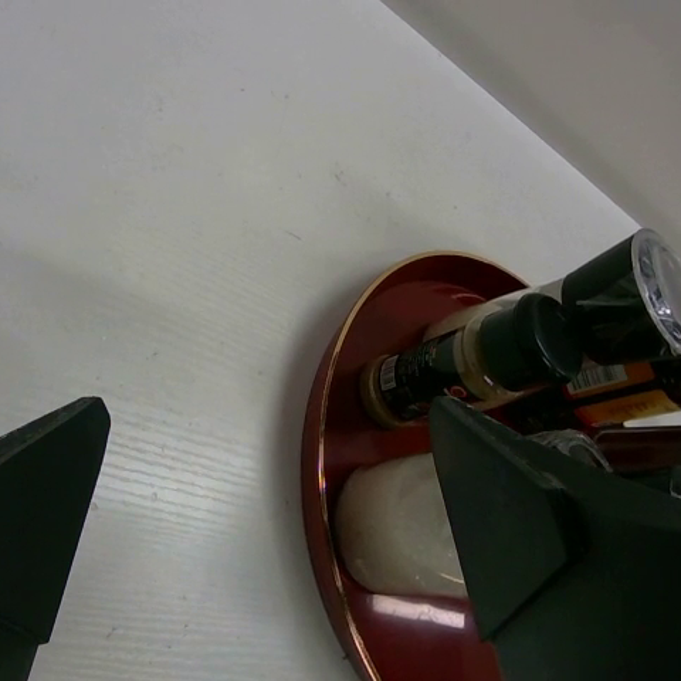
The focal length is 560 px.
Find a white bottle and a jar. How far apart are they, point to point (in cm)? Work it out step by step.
White bottle: pixel (396, 545), depth ~ 23.4 cm
Jar: pixel (512, 351), depth ~ 22.6 cm
Difference across the image ~ 9.4 cm
Depth difference = 23.4 - 22.6 = 0.8 cm
Total distance = sqrt(difference across the image**2 + depth difference**2) = sqrt(9.4**2 + 0.8**2) = 9.4 cm
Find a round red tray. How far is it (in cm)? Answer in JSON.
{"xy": [396, 637], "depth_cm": 26.6}
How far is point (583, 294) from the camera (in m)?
0.253
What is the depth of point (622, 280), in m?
0.238
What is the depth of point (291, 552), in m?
0.252
